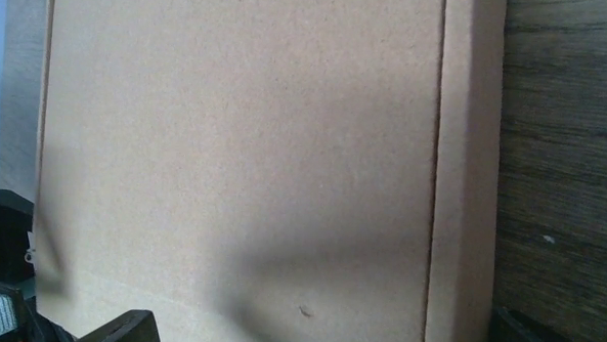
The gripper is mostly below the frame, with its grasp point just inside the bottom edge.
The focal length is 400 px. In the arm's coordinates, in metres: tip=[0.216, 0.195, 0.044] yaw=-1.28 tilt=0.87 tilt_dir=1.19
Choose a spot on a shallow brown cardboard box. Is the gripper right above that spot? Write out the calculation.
Shallow brown cardboard box: pixel (271, 117)
Spot straight below the gripper: (322, 333)
Gap right in the picture ~ -0.011 m
Gap up in the picture ~ 0.053 m
Picture right, in the arm's axes = (cos(yaw), sin(yaw)) = (cos(-1.28), sin(-1.28)) = (0.287, -0.958)
Picture up, in the arm's axes = (-sin(yaw), cos(yaw)) = (0.958, 0.287)
Move = gap right * picture right + gap up * picture up = -0.011 * (0.287, -0.958) + 0.053 * (0.958, 0.287) = (0.048, 0.026) m
New position = tip + move = (0.216, 0.195) + (0.048, 0.026) = (0.264, 0.221) m
Distance to move = sqrt(0.048**2 + 0.026**2) = 0.055 m
Lined up (within 0.02 m)? 0.055 >= 0.02, so no
